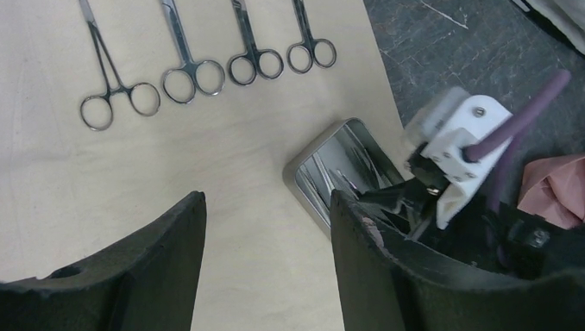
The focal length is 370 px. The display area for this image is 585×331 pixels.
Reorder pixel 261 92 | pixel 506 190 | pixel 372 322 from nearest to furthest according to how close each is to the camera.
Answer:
1. pixel 372 322
2. pixel 261 92
3. pixel 506 190

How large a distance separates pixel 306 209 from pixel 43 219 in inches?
8.53

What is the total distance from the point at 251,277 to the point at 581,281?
31.8 centimetres

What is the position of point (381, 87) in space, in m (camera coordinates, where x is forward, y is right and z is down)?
(0.381, 0.090, -0.080)

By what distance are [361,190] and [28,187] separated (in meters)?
0.287

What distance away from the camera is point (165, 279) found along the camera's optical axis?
0.090 meters

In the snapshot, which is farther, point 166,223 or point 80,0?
point 80,0

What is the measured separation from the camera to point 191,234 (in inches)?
4.69

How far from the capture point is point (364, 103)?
0.375m

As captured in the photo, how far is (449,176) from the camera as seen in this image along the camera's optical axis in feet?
0.657

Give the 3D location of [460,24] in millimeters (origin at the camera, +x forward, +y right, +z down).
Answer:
(424, 189, -159)

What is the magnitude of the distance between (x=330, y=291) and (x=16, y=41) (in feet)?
1.116

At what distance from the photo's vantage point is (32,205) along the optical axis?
0.269 m

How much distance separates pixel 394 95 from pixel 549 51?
9.48 inches

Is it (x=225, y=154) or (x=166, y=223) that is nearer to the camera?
(x=166, y=223)

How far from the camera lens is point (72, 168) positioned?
279 mm

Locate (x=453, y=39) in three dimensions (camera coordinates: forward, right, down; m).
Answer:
(0.420, 0.179, -0.142)

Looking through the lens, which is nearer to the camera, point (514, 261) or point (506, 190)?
point (514, 261)

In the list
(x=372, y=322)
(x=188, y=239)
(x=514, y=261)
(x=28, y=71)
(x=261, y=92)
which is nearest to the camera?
(x=372, y=322)

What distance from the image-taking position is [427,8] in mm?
407

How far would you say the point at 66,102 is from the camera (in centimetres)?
27.7

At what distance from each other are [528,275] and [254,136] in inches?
8.72

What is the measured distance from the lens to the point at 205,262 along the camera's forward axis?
1.044ft
